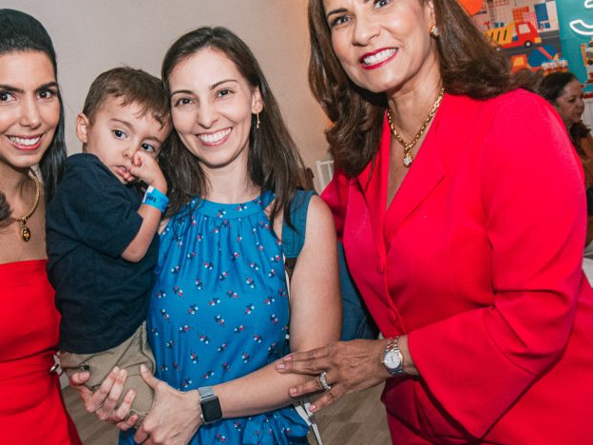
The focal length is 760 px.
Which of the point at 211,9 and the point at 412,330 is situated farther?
the point at 211,9

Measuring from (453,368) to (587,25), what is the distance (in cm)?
1006

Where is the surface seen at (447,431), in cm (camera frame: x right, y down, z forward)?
(31, 43, 159)

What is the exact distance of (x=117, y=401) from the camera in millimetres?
1624

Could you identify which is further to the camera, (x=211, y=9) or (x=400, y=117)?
(x=211, y=9)

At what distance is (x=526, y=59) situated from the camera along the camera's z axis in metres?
10.8

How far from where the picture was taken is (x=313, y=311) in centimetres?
168

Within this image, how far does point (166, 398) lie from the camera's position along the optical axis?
159cm

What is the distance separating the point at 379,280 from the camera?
1639 mm

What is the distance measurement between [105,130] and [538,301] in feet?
3.59

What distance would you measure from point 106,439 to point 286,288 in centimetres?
308

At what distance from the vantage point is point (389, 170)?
1741mm

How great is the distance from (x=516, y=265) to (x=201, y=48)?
32.8 inches

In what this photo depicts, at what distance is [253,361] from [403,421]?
37cm

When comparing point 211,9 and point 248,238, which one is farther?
point 211,9

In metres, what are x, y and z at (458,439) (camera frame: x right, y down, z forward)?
(0.33, 0.45, 1.60)

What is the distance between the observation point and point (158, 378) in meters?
1.67

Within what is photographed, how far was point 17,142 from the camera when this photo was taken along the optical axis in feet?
5.67

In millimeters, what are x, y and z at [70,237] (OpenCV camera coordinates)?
(-518, 34, 1709)

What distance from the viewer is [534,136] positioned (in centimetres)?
144

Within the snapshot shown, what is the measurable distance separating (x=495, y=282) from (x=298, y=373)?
45cm

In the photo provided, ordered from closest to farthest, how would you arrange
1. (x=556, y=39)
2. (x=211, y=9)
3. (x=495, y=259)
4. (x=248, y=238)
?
(x=495, y=259), (x=248, y=238), (x=211, y=9), (x=556, y=39)

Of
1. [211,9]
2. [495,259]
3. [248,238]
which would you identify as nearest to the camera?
[495,259]
